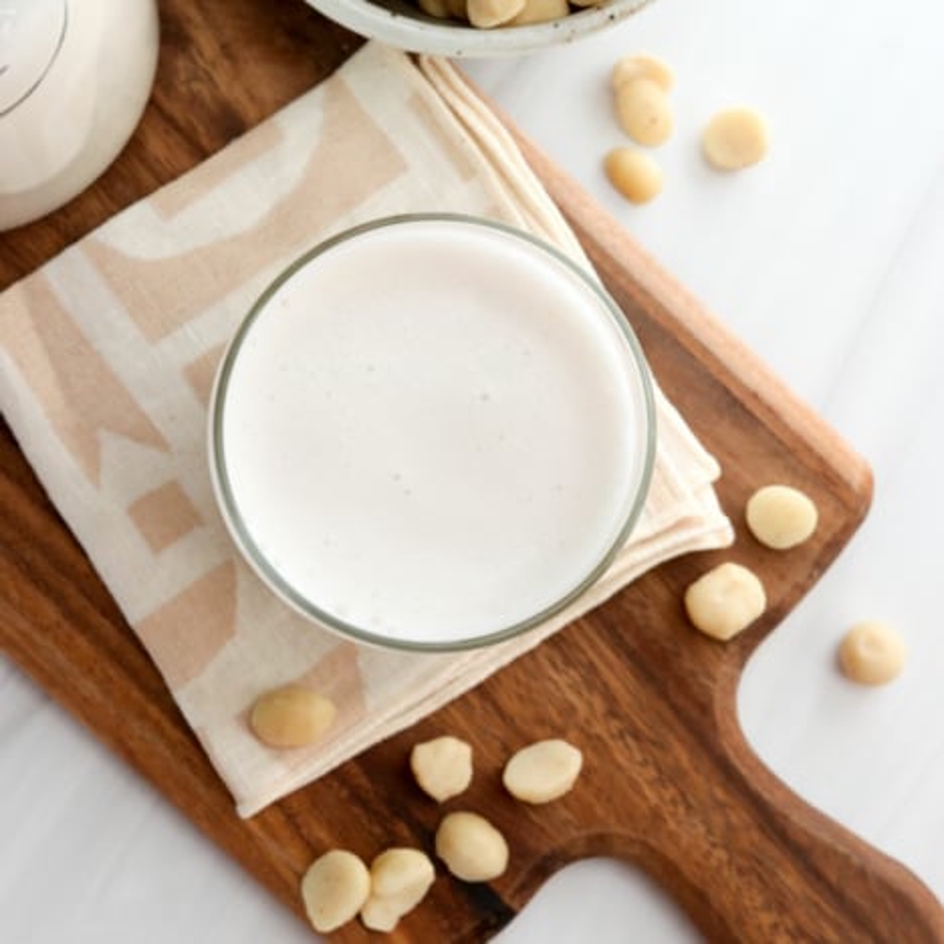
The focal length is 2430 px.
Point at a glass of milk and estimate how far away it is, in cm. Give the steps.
Pixel: (432, 432)
Edges: (218, 497), (646, 368)
Size in the image = sqrt((646 - 218)^2 + (497 - 368)^2) = 447 px
Physical size: about 8.9 cm
Depth = focal length * physical size / size in the image = 2430 * 8.9 / 447 = 48.4 cm
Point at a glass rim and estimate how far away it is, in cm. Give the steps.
Pixel: (309, 604)
Edges: (220, 503), (652, 382)
Size in the image = sqrt((652 - 220)^2 + (503 - 382)^2) = 449 px
Physical size: about 8.9 cm
Depth = focal length * physical size / size in the image = 2430 * 8.9 / 449 = 48.2 cm
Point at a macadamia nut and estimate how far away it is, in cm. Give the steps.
Pixel: (291, 717)
Edges: (249, 721), (335, 711)
Size in the image = sqrt((335 - 249)^2 + (721 - 711)^2) = 87 px
Physical size: about 1.8 cm
Depth = focal length * physical size / size in the image = 2430 * 1.8 / 87 = 50.3 cm
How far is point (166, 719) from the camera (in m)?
0.509
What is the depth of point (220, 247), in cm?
51.0
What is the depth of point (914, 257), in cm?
55.6
